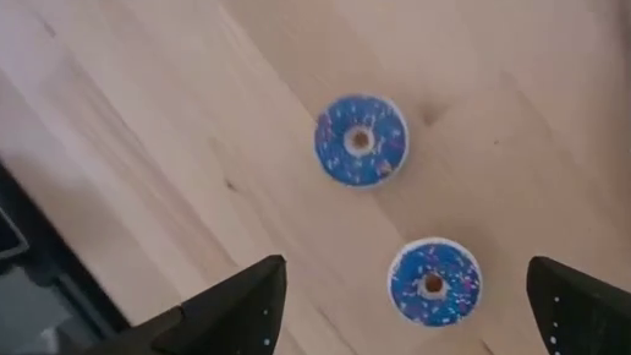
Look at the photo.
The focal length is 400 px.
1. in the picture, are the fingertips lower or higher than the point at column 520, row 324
higher
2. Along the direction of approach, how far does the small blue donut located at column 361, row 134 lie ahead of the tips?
10.0cm
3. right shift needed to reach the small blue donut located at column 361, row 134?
nope
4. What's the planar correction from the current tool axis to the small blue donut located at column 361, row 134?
left by 1.7cm and up by 2.3cm
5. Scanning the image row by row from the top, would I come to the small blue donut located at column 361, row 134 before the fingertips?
yep
